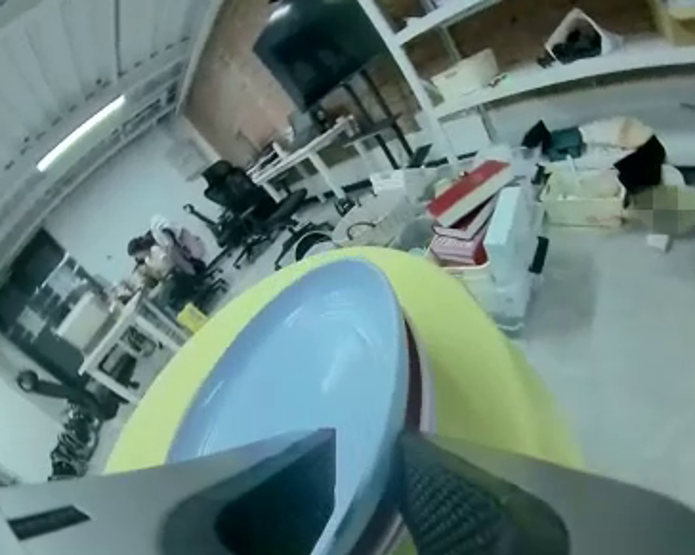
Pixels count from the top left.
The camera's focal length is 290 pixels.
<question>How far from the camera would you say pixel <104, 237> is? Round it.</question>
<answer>397 centimetres</answer>
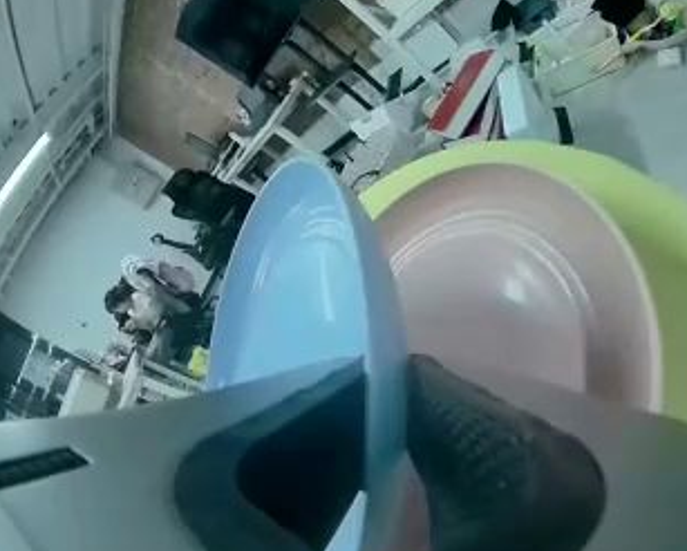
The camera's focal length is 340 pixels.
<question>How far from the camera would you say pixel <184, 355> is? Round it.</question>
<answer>344 centimetres</answer>
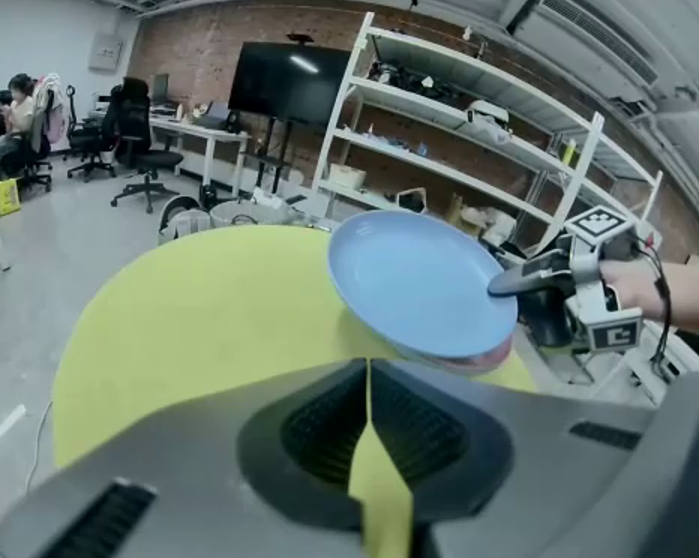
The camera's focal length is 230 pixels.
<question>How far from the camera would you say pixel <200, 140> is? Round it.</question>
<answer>233 centimetres</answer>
